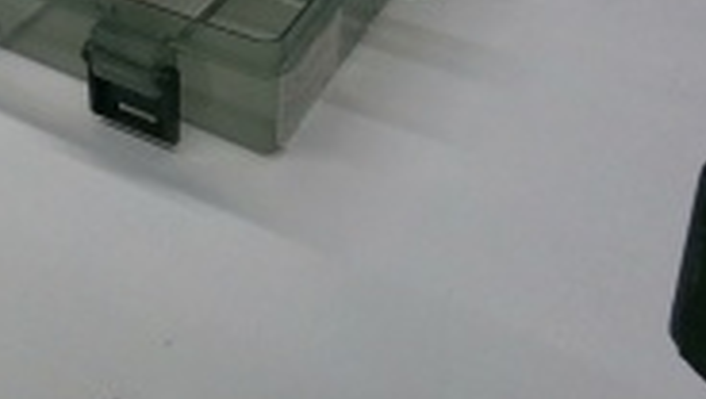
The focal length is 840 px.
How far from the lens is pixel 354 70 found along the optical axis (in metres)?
0.246

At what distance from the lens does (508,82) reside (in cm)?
24.7

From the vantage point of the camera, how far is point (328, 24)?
21.1cm

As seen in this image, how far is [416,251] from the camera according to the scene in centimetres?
20.7

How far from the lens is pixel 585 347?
0.641 ft

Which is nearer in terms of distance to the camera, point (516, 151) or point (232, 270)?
point (232, 270)

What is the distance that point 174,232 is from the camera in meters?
0.204

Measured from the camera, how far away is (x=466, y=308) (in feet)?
0.651

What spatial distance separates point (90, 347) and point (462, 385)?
0.265 ft

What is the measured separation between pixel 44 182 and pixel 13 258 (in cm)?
2.5

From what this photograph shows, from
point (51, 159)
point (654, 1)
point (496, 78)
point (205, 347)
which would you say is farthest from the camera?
point (654, 1)

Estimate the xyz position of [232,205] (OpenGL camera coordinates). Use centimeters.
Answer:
(-3.1, -0.1, -21.1)

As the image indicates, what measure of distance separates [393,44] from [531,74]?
0.131 ft

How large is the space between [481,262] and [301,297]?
0.044 metres

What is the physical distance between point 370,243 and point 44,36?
0.110m

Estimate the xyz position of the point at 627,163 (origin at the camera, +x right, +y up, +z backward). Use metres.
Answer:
(0.069, 0.010, -0.231)

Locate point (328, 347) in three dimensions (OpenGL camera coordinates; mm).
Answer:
(-6, -32, -189)

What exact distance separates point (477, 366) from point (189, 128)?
96 millimetres

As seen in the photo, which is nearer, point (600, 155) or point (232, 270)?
point (232, 270)

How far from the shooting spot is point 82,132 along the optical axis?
8.77 inches

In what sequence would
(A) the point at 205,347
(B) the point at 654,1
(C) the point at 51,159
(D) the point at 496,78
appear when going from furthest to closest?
(B) the point at 654,1 > (D) the point at 496,78 > (C) the point at 51,159 > (A) the point at 205,347

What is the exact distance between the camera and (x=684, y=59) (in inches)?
10.18
